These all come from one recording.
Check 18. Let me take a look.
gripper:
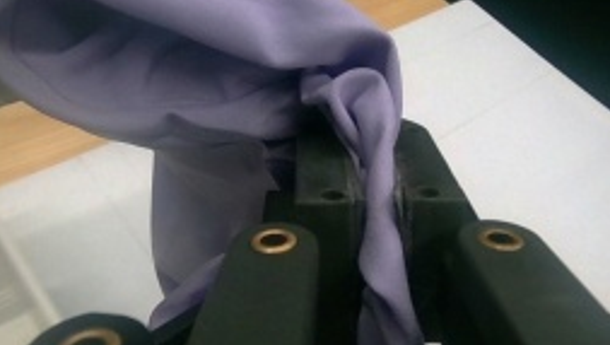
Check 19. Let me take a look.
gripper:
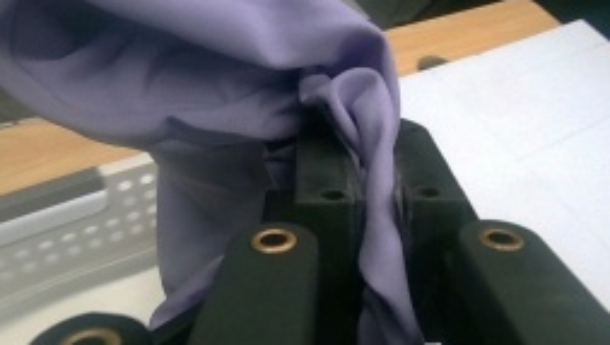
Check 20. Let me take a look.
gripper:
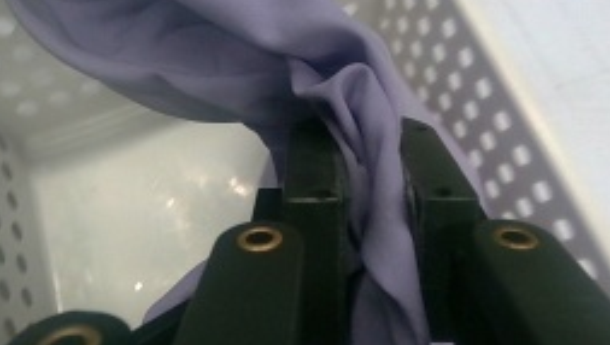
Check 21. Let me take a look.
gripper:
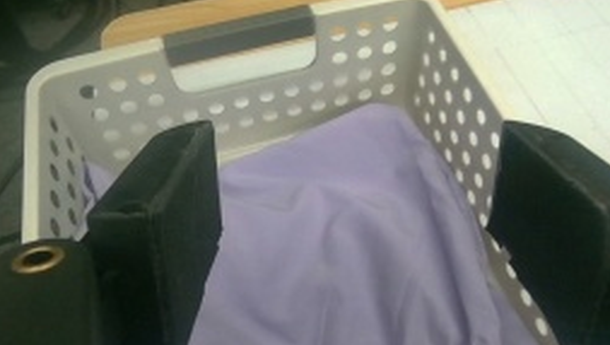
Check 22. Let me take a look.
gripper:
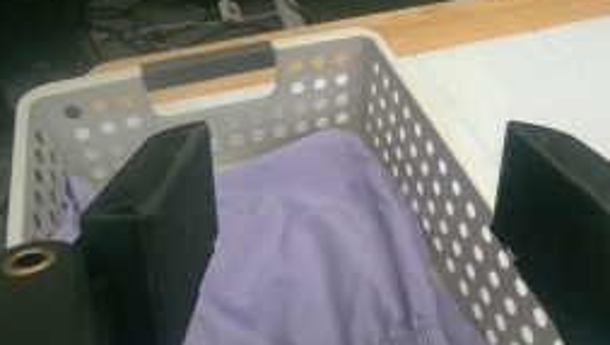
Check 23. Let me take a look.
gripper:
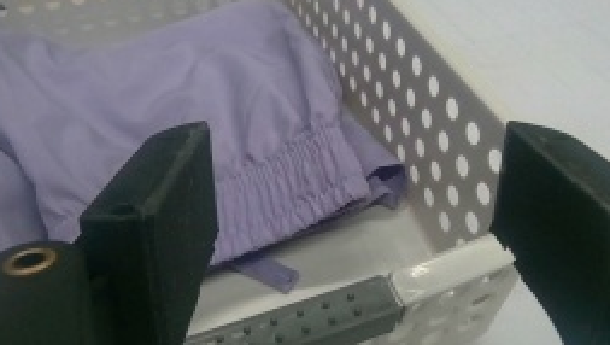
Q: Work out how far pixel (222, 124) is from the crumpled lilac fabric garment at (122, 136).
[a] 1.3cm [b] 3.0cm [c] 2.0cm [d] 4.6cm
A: d
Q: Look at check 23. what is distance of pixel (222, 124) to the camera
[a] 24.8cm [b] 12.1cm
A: a
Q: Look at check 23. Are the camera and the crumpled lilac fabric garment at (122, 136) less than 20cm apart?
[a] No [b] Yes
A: a
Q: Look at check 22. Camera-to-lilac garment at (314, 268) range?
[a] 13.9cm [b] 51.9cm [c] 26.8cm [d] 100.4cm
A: c
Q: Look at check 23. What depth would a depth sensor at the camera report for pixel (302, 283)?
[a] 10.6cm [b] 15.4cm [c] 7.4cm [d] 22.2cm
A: d
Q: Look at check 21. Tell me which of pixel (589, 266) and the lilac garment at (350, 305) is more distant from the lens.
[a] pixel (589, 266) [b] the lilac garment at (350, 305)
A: b
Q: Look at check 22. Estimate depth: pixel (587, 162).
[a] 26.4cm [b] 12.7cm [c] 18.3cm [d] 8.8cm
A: d
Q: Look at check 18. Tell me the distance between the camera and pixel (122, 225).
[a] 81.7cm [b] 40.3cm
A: b
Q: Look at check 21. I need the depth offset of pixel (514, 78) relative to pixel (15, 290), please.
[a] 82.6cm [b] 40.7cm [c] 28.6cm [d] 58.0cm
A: c
